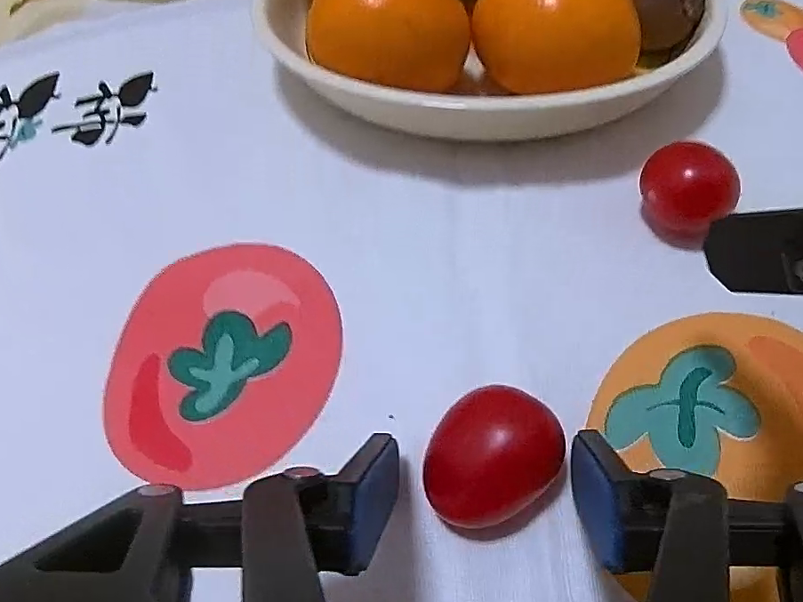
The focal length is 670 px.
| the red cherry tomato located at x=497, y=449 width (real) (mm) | 35 |
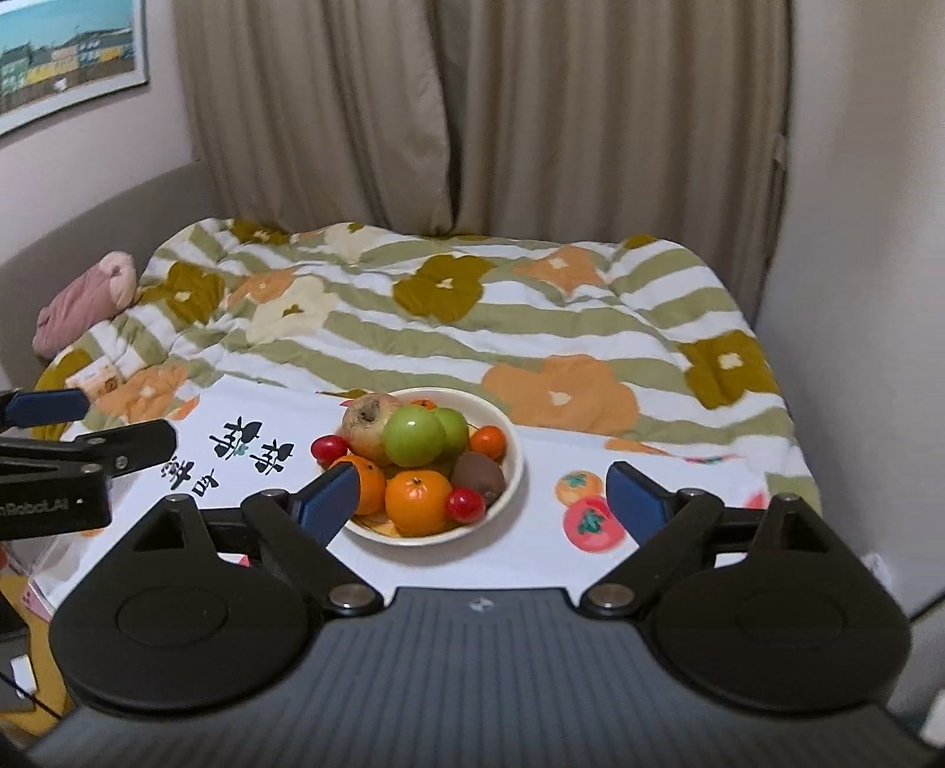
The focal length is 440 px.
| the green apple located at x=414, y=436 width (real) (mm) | 56 |
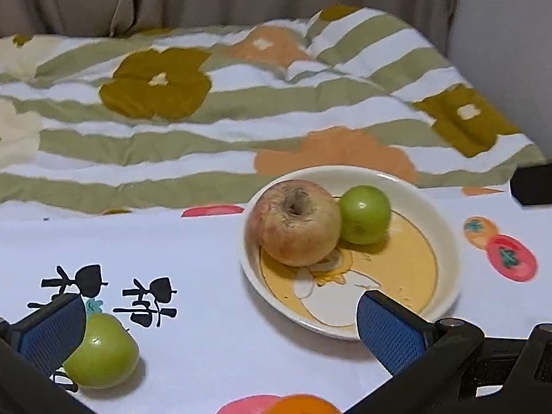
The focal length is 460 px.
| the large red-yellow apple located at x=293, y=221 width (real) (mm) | 72 |
